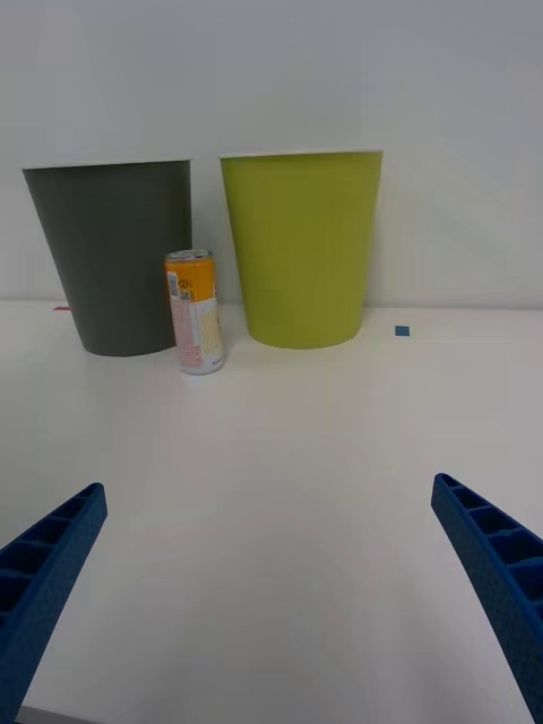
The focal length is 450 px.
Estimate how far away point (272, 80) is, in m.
0.597
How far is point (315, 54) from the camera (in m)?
0.573
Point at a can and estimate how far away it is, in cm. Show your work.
Location: (196, 313)
Endpoints: (187, 251), (202, 374)
Apparent span = √((202 − 187)² + (374 − 251)²) = 124 px
Physical span ≈ 13.9 cm
Depth = focal length × physical span / apparent span = 450 × 13.9 / 124 = 50.4 cm
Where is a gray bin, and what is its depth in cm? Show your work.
Location: (117, 258)
Endpoints: (106, 165), (116, 356)
Apparent span = √((116 − 106)² + (356 − 165)²) = 191 px
Physical span ≈ 23.0 cm
Depth = focal length × physical span / apparent span = 450 × 23.0 / 191 = 54.2 cm
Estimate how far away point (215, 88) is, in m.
0.615
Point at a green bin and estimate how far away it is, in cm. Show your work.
Location: (301, 250)
Endpoints: (301, 153), (310, 349)
Apparent span = √((310 − 301)² + (349 − 153)²) = 196 px
Physical span ≈ 23.1 cm
Depth = focal length × physical span / apparent span = 450 × 23.1 / 196 = 53.0 cm
